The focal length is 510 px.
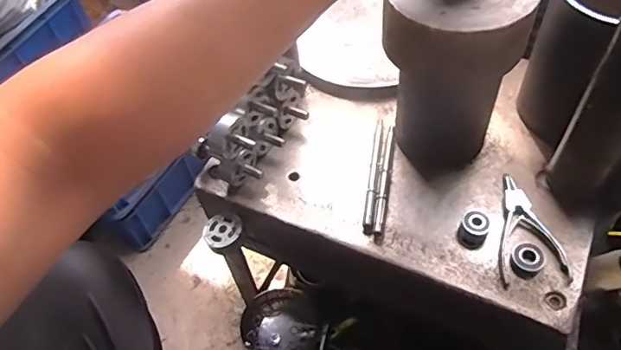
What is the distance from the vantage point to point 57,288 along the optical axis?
0.52 metres

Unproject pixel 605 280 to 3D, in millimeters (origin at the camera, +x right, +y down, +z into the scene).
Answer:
(363, 129, 622)

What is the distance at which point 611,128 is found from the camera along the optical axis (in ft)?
1.64

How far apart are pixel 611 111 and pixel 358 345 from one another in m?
0.61

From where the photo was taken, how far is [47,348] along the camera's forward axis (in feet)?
1.70

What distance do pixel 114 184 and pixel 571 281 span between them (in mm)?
461

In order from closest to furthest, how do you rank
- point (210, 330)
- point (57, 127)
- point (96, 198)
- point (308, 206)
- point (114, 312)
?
point (57, 127) → point (96, 198) → point (114, 312) → point (308, 206) → point (210, 330)

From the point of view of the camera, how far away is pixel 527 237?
0.56m

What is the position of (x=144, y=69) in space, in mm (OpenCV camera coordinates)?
(-99, -63, 301)

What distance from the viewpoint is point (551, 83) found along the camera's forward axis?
59.4 cm

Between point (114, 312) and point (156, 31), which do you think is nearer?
point (156, 31)

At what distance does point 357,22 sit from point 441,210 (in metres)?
0.34

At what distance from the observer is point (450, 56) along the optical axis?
480mm

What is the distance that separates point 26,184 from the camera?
27.0 cm

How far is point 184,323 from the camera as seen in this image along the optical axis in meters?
1.00

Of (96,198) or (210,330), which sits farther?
(210,330)

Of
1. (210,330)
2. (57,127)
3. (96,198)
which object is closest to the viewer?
(57,127)

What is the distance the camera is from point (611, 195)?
554 millimetres

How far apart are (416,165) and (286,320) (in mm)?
375

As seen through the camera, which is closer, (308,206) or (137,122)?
(137,122)

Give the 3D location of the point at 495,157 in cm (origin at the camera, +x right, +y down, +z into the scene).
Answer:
(23.0, -2.2, 63.1)

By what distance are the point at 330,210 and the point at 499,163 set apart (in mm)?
218

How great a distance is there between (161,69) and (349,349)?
0.74 metres
